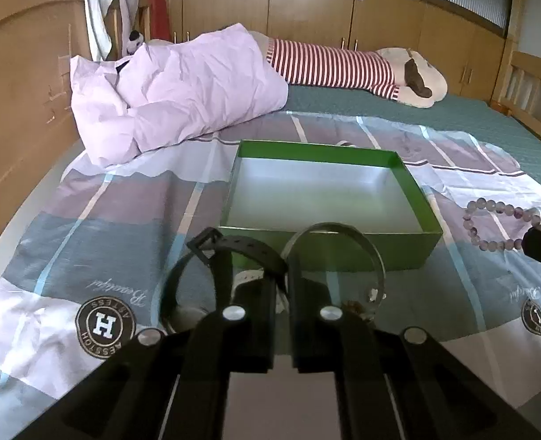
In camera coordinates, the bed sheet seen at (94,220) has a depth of 371 millimetres.
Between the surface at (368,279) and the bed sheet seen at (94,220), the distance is 416 millimetres.
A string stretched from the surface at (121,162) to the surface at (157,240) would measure 239 millimetres.
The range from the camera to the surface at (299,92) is 861 millimetres.
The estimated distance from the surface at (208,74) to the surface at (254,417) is 636 millimetres.
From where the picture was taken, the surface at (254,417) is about 207 millimetres away.
